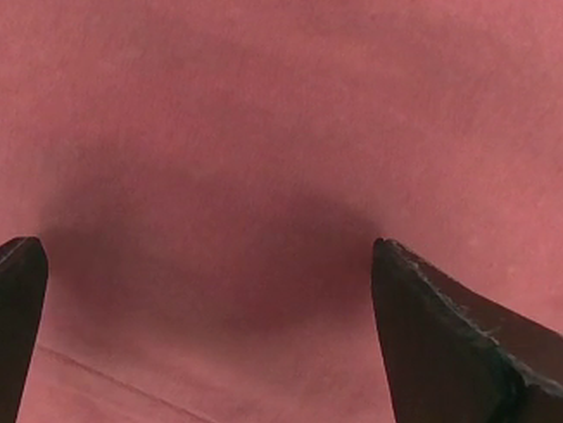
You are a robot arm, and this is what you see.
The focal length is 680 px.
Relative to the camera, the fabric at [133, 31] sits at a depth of 14.4 centimetres.
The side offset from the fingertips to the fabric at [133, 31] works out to 1.5 centimetres to the left.
